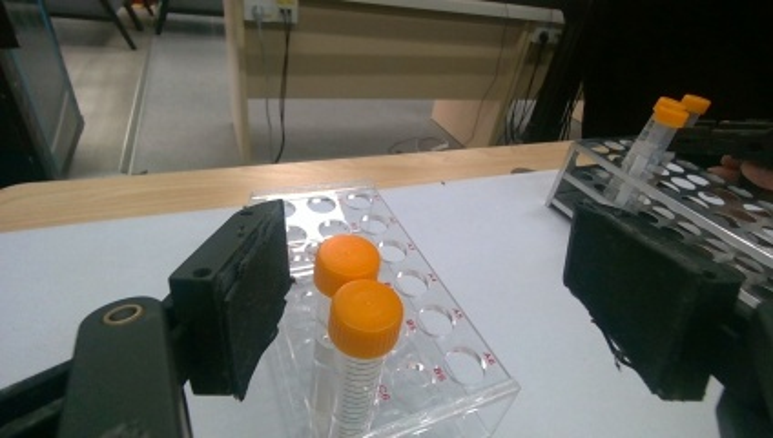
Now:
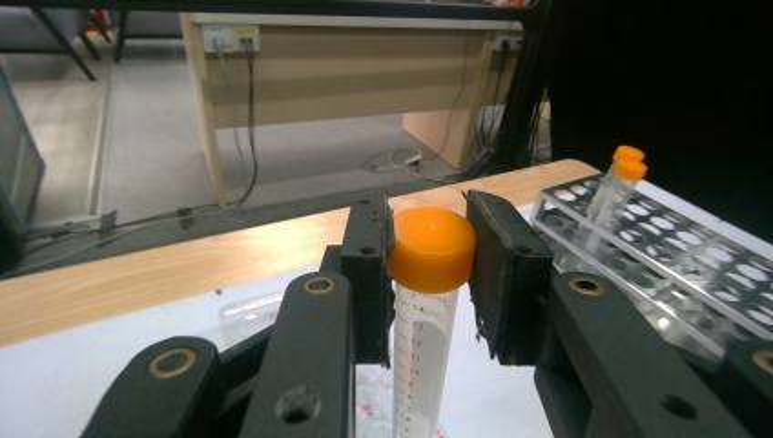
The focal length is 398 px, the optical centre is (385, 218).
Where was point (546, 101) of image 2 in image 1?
[579, 99]
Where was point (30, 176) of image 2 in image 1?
[69, 131]
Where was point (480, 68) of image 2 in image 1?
[515, 59]
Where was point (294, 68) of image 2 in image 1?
[329, 43]
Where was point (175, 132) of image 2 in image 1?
[208, 103]
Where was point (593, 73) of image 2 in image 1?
[633, 68]
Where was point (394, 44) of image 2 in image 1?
[431, 28]
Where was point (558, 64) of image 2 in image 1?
[597, 58]
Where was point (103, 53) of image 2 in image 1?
[145, 25]
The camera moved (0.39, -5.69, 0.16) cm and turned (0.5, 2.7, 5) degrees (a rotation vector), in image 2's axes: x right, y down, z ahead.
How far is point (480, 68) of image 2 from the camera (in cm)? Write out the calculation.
In image 1: (515, 59)
Lens distortion: small
With the camera's turn undone = (515, 59) rotated by (-0.5, -2.7, -5) degrees = (480, 55)
Shift in y = 55 - 68 = -13 px
Pixels from centre = 55 - 218 = -163 px
Depth = (focal length * move down - pixels from centre * move ahead) / shift = (398 * (-5.69) - (-163) * 0.16) / (-13) = (-2264.62 - (-26.08)) / (-13) = -2238.54 / (-13) = 172.2 cm
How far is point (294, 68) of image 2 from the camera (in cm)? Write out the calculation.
In image 1: (329, 43)
Lens distortion: small
With the camera's turn undone = (329, 43) rotated by (-0.5, -2.7, -5) degrees = (295, 52)
Shift in y = 52 - 68 = -16 px
Pixels from centre = 52 - 218 = -166 px
Depth = (focal length * move down - pixels from centre * move ahead) / shift = (398 * (-5.69) - (-166) * 0.16) / (-16) = (-2264.62 - (-26.56)) / (-16) = -2238.06 / (-16) = 139.9 cm
